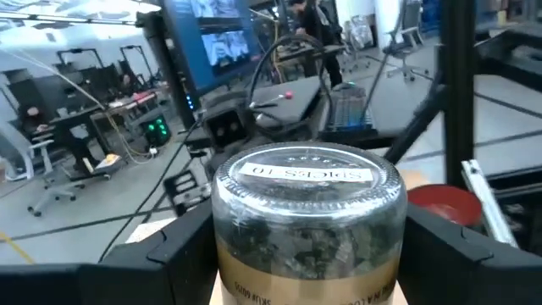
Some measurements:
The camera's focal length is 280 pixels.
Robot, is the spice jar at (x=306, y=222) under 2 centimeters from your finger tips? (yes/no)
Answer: no
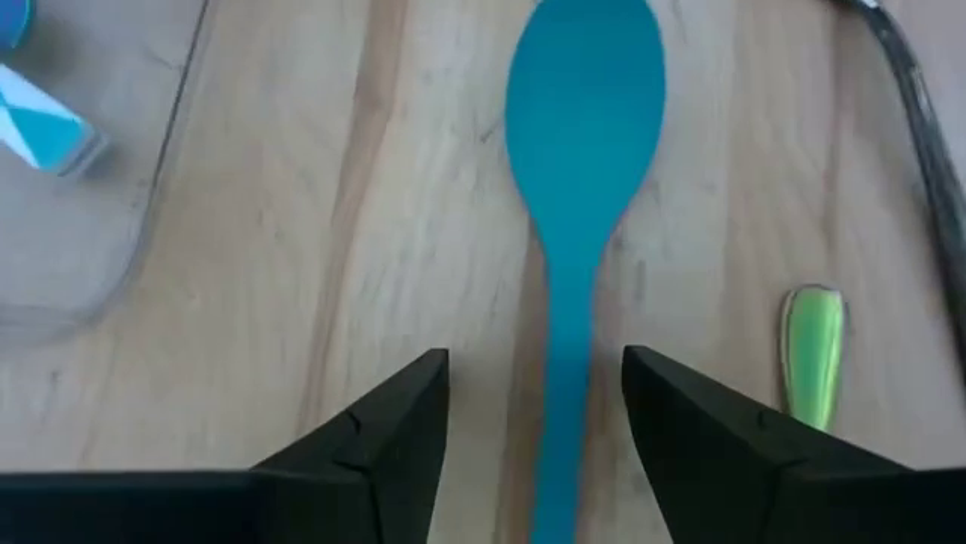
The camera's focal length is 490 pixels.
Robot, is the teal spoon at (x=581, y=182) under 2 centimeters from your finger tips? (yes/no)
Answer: no
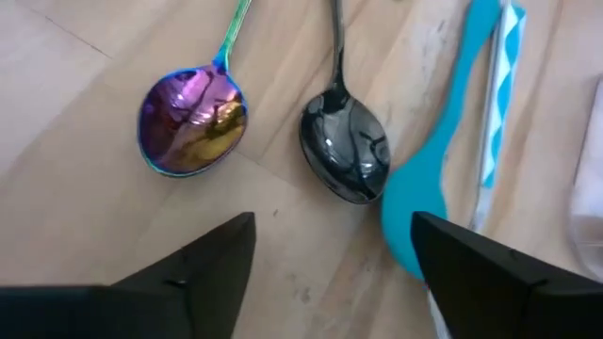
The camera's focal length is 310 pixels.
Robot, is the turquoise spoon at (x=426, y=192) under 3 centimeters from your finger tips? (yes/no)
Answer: no
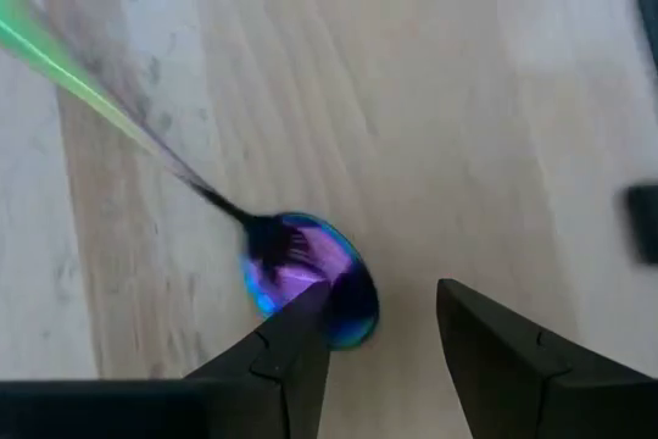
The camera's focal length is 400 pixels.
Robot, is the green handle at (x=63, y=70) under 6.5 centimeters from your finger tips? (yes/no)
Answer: no
